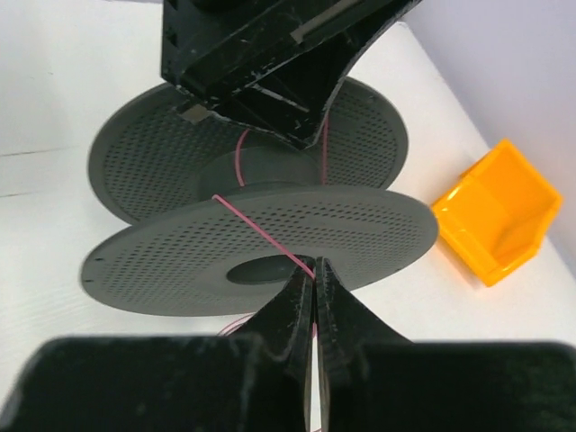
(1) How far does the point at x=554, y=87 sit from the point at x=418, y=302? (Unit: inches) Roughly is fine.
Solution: It's about 15 in.
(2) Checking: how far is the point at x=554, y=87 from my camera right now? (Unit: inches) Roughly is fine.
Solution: Its depth is about 21 in.
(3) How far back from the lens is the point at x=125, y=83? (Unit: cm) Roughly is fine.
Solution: Looks like 44 cm.
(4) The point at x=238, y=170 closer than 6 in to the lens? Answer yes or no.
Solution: No.
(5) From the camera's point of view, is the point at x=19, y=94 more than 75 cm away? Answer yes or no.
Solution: No.
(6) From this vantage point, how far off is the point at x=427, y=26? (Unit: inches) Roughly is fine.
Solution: Close to 28 in.
